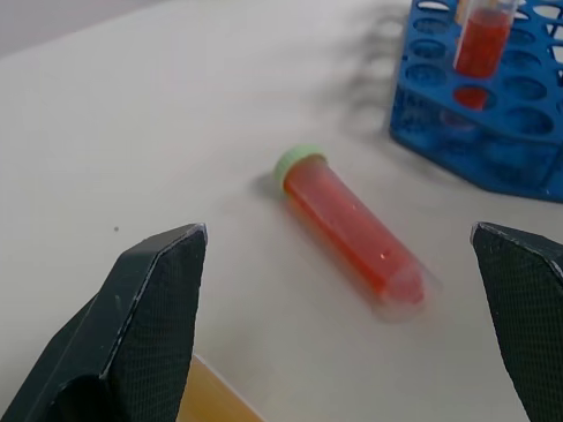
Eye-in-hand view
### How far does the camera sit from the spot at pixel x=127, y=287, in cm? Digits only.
6.9

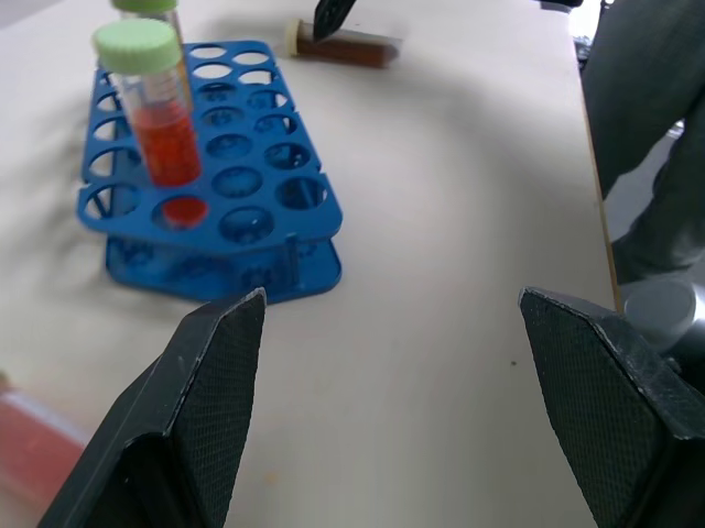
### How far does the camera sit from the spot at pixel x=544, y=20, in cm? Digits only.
57.9

